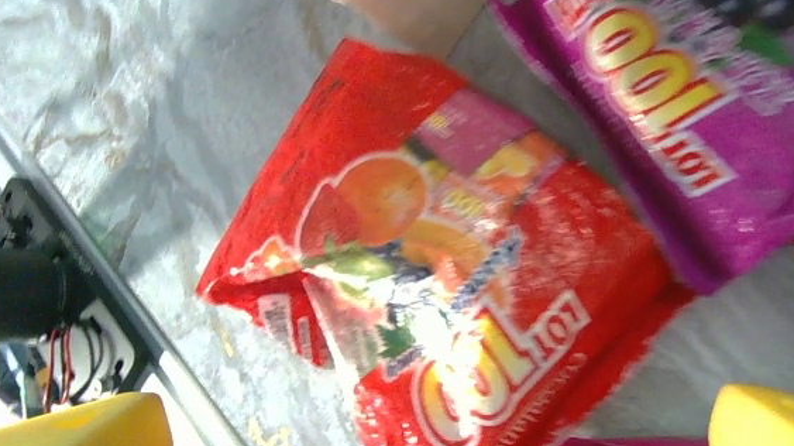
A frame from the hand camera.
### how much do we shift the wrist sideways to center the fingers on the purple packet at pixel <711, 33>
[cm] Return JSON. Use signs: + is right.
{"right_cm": 7.8}

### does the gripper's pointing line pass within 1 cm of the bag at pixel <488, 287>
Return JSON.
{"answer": false}

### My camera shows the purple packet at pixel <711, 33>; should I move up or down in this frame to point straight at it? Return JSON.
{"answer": "up"}

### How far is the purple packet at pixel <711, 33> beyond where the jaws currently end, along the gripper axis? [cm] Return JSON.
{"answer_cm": 9.2}

